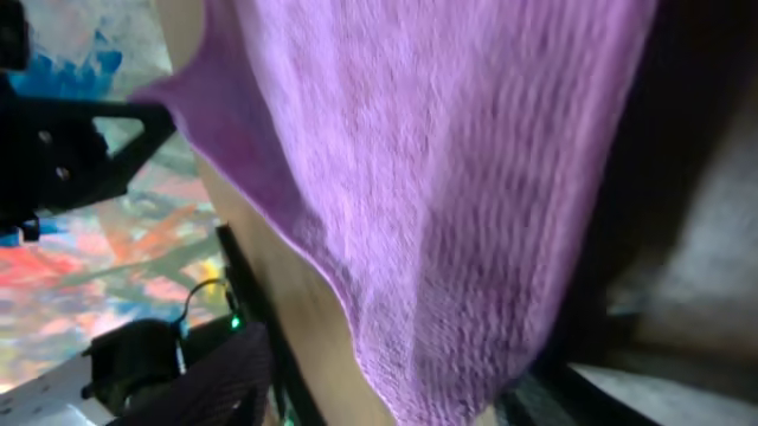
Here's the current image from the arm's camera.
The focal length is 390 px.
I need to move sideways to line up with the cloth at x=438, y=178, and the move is 1.3 cm right.
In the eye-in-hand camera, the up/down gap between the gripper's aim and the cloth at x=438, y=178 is 4.5 cm up.
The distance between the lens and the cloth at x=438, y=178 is 7.9 cm.
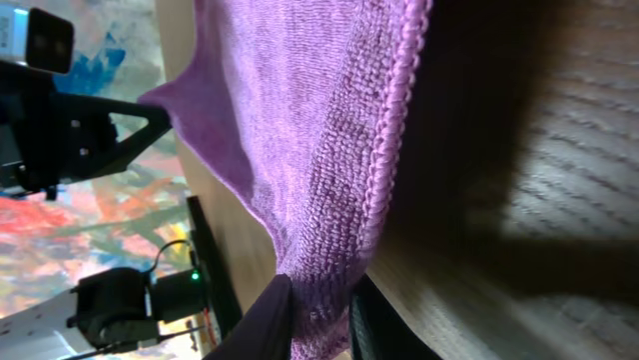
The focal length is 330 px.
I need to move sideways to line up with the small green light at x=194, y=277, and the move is 17.3 cm left.
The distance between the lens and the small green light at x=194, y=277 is 45.0 cm.
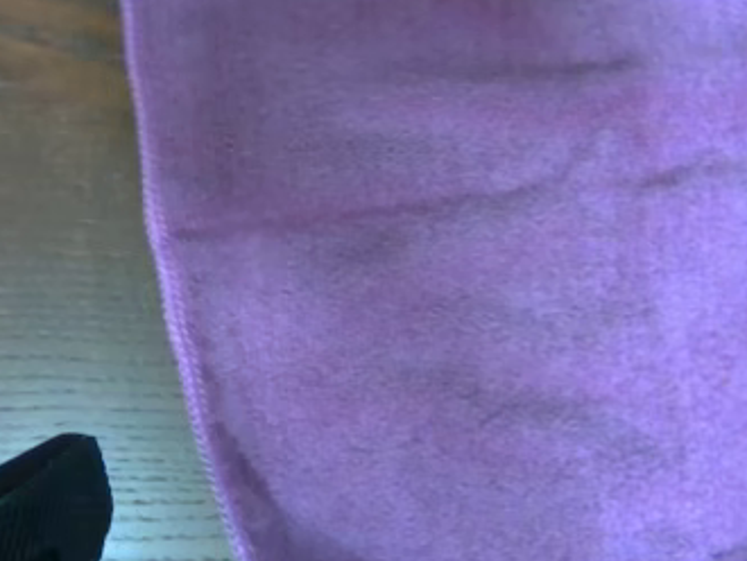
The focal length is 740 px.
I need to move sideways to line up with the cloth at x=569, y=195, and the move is 4.6 cm right.
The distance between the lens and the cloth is 25.6 cm.
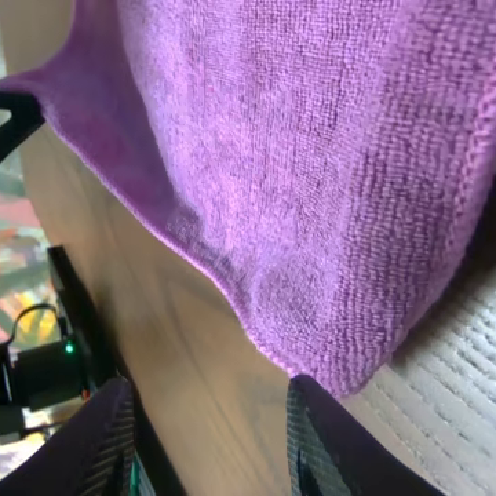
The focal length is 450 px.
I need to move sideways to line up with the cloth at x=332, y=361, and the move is 3.2 cm right.
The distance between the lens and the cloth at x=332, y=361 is 11.1 cm.
